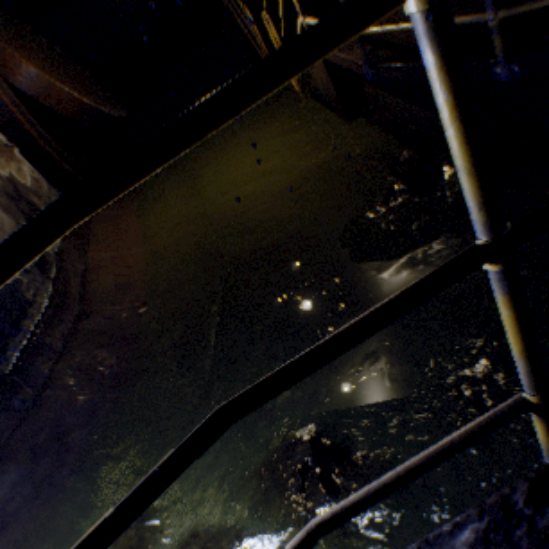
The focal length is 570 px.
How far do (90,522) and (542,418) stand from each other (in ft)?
9.53

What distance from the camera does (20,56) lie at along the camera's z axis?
22.1 ft

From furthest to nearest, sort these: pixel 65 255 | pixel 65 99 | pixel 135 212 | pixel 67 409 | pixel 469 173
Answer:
pixel 135 212
pixel 65 99
pixel 65 255
pixel 67 409
pixel 469 173

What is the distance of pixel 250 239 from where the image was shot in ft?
18.7

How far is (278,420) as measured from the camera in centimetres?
353

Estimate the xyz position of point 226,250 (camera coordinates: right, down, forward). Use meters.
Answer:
(-0.48, -0.21, 5.75)

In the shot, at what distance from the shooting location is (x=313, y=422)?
3151 mm

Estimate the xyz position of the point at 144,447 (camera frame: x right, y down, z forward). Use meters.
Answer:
(-0.88, 1.17, 3.70)

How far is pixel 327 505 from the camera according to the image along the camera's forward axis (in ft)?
8.50

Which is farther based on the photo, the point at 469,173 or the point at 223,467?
the point at 223,467

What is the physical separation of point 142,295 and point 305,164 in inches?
93.1

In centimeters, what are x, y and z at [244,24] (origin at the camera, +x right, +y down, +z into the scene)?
(-46, -355, 901)

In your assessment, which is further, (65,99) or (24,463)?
(65,99)

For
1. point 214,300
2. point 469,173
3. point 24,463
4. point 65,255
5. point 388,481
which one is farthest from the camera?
point 65,255

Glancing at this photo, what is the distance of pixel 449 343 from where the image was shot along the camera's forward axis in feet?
11.2

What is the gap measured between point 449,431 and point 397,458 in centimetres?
28

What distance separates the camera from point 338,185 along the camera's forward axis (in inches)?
224

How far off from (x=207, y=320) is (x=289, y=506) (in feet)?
7.09

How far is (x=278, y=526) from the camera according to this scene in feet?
8.82

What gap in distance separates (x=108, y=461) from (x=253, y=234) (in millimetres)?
2775

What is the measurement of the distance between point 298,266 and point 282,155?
247 centimetres

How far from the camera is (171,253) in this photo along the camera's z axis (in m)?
5.91

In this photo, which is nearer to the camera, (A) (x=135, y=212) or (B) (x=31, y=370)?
(B) (x=31, y=370)
